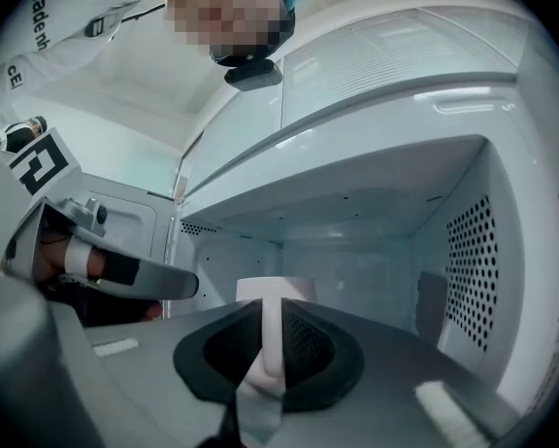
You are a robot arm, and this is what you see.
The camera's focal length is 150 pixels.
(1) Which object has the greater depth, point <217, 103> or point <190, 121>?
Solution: My answer is point <190, 121>.
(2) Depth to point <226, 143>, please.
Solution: I'd estimate 3.2 feet.
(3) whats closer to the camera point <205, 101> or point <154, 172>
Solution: That would be point <154, 172>.
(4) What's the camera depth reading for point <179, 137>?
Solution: It's about 7.3 feet away.
